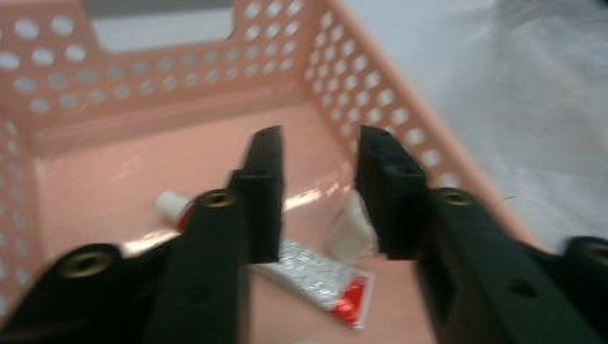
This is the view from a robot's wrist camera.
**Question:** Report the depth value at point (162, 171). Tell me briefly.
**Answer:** That's 20.6 cm.

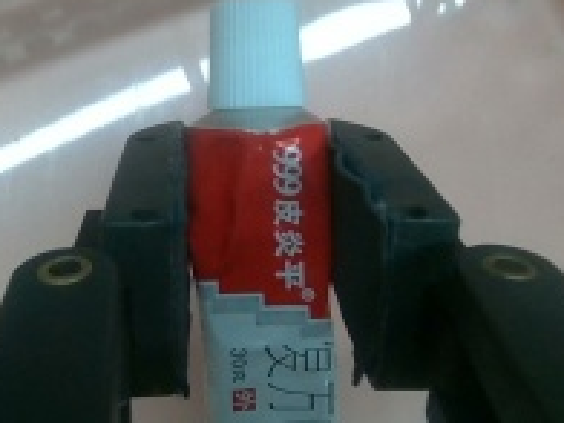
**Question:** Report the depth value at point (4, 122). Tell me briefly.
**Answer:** That's 13.5 cm.

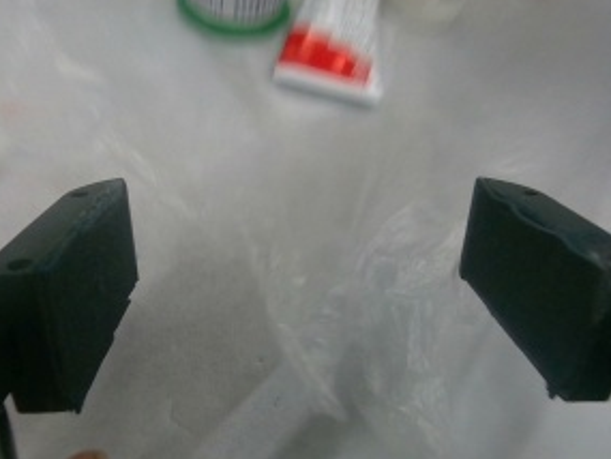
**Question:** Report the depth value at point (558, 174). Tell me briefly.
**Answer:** That's 14.7 cm.

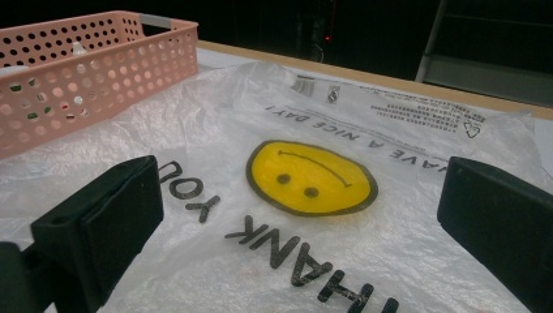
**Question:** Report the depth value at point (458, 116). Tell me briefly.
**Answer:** That's 27.1 cm.

